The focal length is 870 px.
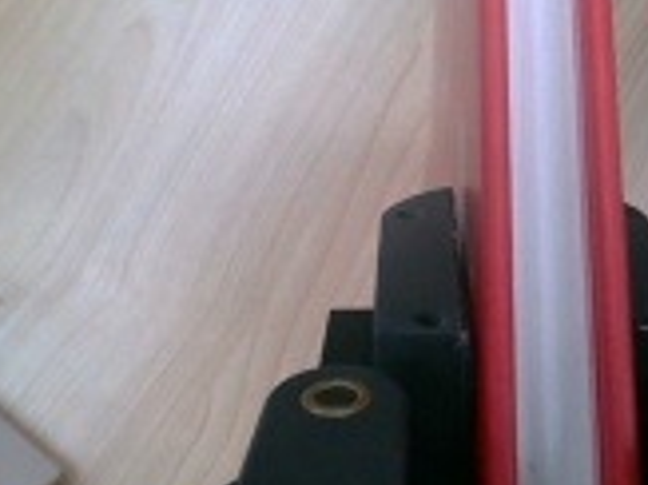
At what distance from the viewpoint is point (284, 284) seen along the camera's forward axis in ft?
1.06

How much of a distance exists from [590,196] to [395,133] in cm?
25.9

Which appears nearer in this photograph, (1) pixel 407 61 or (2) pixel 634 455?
(2) pixel 634 455

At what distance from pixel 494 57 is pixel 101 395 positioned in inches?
10.26

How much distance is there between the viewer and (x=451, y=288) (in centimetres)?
9.0

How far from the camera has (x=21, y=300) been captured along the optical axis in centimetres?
31.9

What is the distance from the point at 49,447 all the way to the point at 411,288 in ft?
0.83

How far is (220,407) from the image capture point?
317mm

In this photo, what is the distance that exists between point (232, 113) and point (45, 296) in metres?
0.09

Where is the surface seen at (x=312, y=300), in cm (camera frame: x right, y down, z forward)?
(-0.4, 2.1, 32.4)

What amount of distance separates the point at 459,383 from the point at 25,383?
10.35 inches

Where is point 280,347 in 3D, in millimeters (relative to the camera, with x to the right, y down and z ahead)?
(-15, 39, 321)

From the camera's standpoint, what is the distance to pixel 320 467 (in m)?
0.07

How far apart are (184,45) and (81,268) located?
92 mm

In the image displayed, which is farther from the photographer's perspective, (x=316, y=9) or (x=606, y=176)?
(x=316, y=9)

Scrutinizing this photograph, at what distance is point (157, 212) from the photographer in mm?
326

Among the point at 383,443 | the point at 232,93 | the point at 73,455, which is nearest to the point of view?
the point at 383,443

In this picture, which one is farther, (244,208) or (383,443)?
(244,208)

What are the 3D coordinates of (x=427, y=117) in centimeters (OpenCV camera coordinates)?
(4.1, -4.9, 33.6)

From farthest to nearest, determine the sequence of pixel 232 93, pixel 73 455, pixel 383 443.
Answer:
pixel 232 93 → pixel 73 455 → pixel 383 443

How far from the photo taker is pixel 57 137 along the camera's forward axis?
1.077ft

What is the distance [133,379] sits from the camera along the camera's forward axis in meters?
0.32

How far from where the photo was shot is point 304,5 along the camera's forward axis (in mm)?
341
